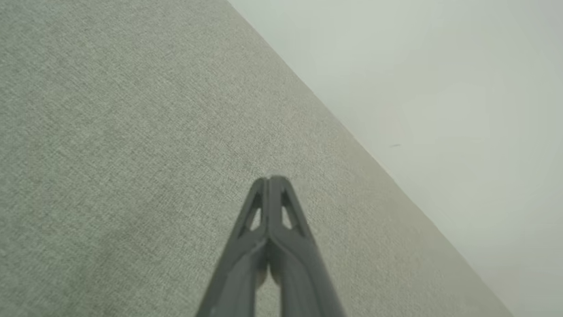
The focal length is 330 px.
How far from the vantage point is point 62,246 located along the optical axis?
13.3cm

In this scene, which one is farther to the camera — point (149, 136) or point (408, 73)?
point (408, 73)

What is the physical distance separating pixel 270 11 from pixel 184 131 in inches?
17.42

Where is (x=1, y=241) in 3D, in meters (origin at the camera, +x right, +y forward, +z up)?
(-0.111, 0.119, -0.032)

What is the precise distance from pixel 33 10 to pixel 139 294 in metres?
0.176

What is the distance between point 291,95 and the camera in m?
0.378

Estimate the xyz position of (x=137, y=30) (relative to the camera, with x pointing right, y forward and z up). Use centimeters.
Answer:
(-10.6, 24.0, 9.4)

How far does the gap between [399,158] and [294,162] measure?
1.520ft

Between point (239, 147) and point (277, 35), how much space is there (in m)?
0.418

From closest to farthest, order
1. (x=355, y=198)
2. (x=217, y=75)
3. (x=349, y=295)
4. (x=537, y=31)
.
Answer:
(x=349, y=295) → (x=217, y=75) → (x=355, y=198) → (x=537, y=31)

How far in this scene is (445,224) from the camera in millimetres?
752

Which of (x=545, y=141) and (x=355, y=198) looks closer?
(x=355, y=198)

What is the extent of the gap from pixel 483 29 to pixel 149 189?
0.595 metres

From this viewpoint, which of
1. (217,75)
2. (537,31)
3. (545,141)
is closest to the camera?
(217,75)

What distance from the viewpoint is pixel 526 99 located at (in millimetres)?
594

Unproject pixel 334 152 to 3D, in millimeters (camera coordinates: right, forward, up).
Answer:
(59, 369, 7)

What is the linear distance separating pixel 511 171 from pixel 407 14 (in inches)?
14.90

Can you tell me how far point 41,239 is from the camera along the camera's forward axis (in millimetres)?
129

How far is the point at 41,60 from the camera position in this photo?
17.2 centimetres

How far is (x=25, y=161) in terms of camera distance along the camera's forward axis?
14.0 centimetres

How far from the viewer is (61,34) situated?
19.0 centimetres

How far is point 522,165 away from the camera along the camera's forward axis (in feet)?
2.153

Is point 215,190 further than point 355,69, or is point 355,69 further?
point 355,69
